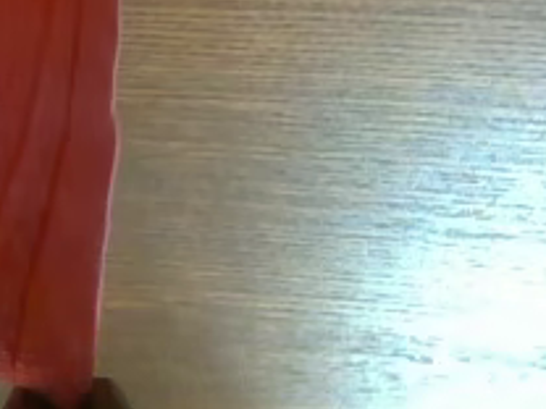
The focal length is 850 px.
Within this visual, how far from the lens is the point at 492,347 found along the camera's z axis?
32.0cm

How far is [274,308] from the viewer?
305mm

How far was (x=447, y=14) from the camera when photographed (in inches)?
10.50

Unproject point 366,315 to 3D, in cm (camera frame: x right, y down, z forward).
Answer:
(2.9, 3.7, 31.0)

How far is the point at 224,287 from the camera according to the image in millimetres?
300

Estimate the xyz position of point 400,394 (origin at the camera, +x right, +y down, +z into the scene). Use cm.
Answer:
(4.1, 6.5, 32.5)

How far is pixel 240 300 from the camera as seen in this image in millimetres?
302

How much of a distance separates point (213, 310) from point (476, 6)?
12.9cm

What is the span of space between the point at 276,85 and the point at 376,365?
0.358ft

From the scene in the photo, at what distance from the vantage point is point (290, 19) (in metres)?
0.26

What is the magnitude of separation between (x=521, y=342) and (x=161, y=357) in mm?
121

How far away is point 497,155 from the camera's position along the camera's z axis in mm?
289

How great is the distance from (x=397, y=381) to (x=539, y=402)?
1.90 inches

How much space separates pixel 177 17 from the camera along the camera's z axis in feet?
0.84

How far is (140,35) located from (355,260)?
0.343 feet

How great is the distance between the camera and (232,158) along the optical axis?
0.28 m

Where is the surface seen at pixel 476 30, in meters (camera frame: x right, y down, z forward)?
(0.059, -0.052, 0.270)

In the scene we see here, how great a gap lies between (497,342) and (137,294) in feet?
0.40
